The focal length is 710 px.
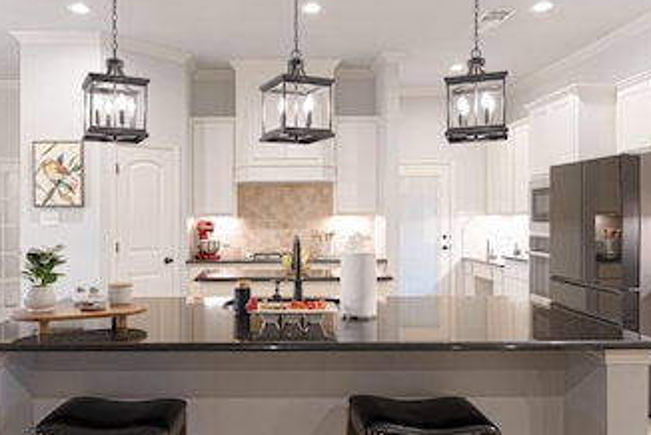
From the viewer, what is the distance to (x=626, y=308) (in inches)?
176

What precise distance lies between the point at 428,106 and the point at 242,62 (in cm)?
229

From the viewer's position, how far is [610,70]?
599cm

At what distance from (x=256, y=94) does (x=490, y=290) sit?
305 centimetres

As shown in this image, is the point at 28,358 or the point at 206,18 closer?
the point at 28,358

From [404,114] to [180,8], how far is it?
11.0 feet

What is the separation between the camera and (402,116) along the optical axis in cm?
794

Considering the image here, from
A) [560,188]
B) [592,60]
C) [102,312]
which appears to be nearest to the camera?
[102,312]

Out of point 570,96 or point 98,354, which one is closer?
point 98,354

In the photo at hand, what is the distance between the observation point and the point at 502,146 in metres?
7.24

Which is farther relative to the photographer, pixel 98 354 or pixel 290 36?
pixel 290 36

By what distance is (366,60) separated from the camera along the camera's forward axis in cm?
680

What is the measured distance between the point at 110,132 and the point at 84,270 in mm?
3221

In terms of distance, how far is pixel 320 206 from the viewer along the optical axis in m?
7.21

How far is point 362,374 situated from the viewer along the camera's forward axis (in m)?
2.70

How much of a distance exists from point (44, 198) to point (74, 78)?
40.1 inches

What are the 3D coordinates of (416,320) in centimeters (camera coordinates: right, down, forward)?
(35, 40, 272)

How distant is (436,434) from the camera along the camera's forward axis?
216 centimetres

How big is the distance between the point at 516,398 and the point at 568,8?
3.46 meters

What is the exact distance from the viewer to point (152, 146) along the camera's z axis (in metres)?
6.27

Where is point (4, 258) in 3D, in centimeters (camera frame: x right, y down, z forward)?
(-356, 46, 777)

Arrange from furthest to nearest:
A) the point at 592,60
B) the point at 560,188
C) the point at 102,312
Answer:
the point at 592,60, the point at 560,188, the point at 102,312

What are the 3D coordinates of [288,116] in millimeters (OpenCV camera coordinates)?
(-147, -394, 2840)
